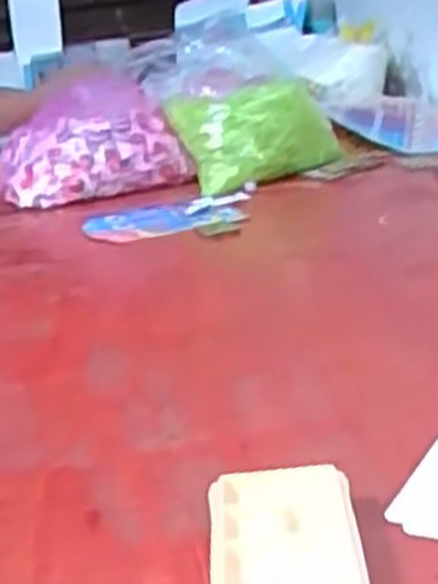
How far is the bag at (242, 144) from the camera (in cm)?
142.5
